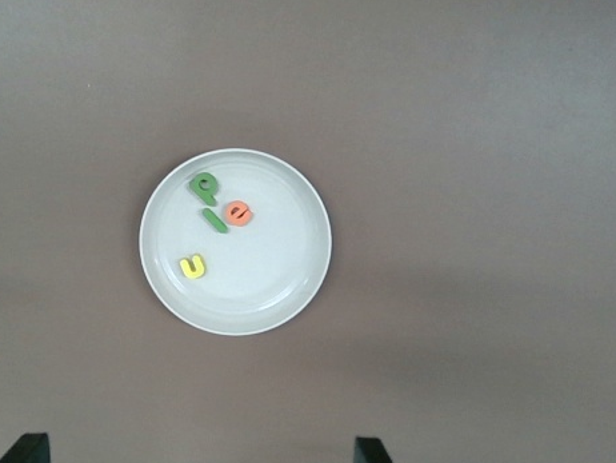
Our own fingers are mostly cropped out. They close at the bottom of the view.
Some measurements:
Seen from the wrist camera, the beige plate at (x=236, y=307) is offset from the fingertips by 0.01 m right.
In the gripper's forward direction, the gap from the tips to the beige plate measures 0.40 m.
